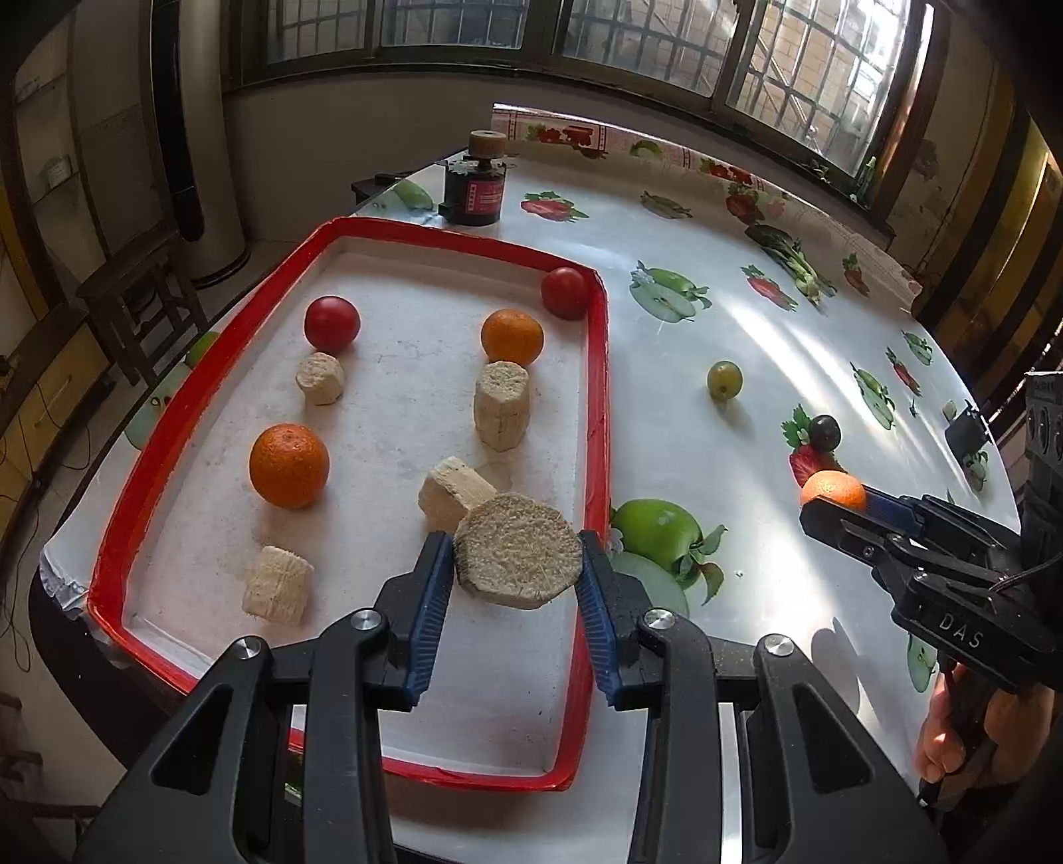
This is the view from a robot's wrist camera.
Sweeping the large orange seen at <289, 457> farther from the beige cylindrical chunk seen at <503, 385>: fingers go on which side of the large orange seen at <289, 457>, left or right, in the camera view?

Right

To touch the round green grape-like fruit seen at <725, 376>, would the camera have to travel farther than the large orange seen at <289, 457> is from it?

Yes

In a depth visualization where nearer surfaces are drawn brighter, which would appear darker, the large orange seen at <289, 457> or the round green grape-like fruit seen at <725, 376>?

The round green grape-like fruit

If some code reports x(the round green grape-like fruit seen at <725, 376>) > x(the large orange seen at <289, 457>) for this photo, which way across the image, left or right, does its x-axis run?

Right

A curtain drawn sideways across the camera's view hides the round green grape-like fruit seen at <725, 376> sooner than the beige cylindrical chunk. Was it drawn from the left or right?

Right

